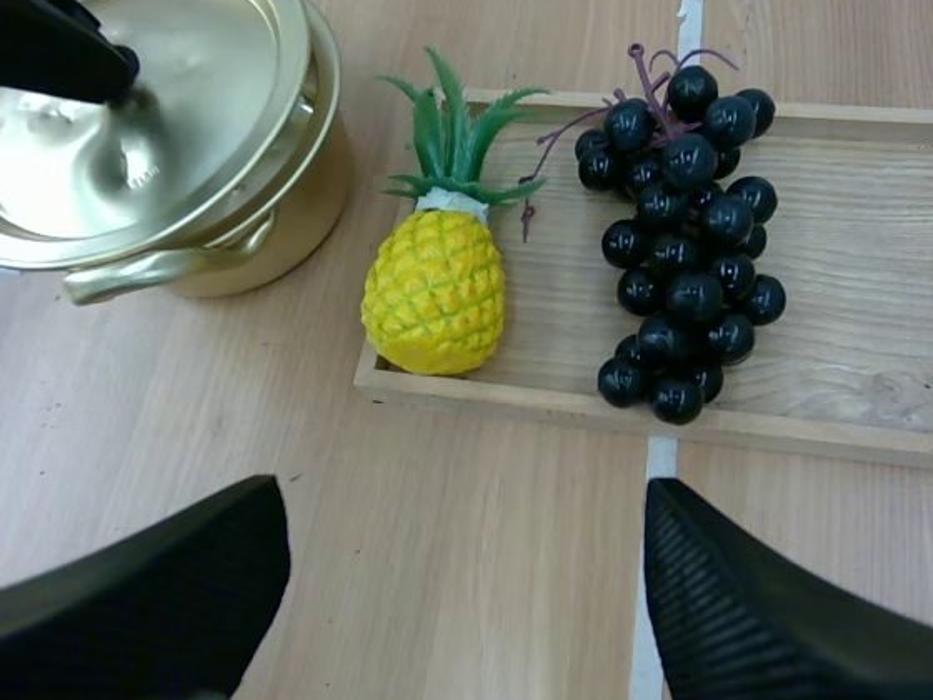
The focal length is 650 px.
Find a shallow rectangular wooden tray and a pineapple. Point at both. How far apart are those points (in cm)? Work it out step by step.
Shallow rectangular wooden tray: at (883, 365), depth ≈ 26.8 cm
Pineapple: at (435, 280), depth ≈ 24.2 cm
Gap across the image ≈ 18.6 cm
Depth gap = 26.8 - 24.2 = 2.6 cm
Total distance = √(gap across the image² + depth gap²) = √(18.6² + 2.6²) = 18.8 cm
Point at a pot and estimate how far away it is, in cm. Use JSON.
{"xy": [202, 182], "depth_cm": 24.8}
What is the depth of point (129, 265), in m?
0.229
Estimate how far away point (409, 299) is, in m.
0.241
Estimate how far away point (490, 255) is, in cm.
26.1
